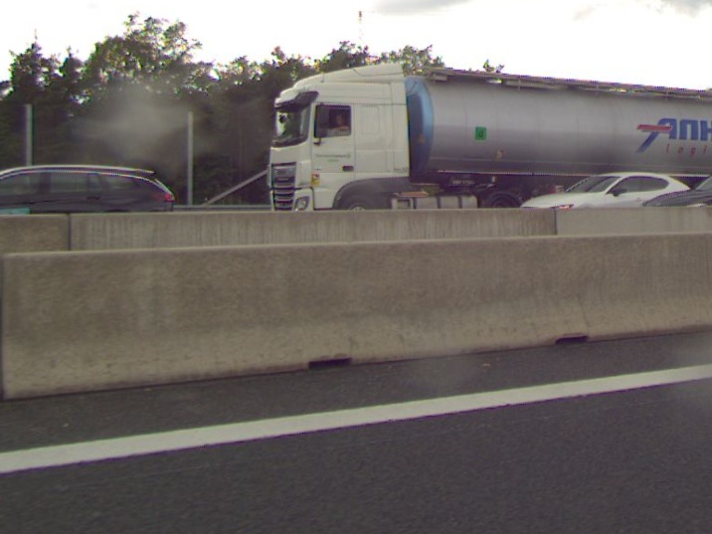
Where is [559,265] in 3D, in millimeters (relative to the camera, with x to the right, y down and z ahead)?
(1623, -8, 7717)

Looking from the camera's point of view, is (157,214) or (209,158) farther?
(209,158)

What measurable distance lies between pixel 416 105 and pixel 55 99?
54159 millimetres

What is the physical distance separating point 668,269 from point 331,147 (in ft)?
47.1

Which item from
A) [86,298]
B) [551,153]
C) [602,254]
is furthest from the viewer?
[551,153]

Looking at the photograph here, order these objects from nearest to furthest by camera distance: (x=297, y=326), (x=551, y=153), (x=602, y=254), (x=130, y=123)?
1. (x=297, y=326)
2. (x=602, y=254)
3. (x=551, y=153)
4. (x=130, y=123)

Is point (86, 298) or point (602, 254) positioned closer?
point (86, 298)

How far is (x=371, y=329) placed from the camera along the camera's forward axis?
274 inches

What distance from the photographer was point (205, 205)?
11.0 metres

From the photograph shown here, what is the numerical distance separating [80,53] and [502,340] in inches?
2769

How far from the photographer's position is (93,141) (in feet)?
221

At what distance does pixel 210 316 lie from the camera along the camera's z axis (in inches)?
262

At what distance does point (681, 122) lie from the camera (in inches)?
1016

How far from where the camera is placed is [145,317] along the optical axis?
21.2 feet

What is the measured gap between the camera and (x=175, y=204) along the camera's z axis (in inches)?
433

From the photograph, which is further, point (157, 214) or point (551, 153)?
point (551, 153)

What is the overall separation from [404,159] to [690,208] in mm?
9776

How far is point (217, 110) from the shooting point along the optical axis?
67.5 metres

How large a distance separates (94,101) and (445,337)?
63.4m

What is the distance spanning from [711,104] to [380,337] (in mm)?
22478

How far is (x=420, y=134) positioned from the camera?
23.0m

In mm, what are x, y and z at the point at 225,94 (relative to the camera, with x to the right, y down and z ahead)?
(-9066, -11664, 69708)

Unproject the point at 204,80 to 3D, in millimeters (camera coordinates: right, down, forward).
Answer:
(-9978, -12028, 66373)
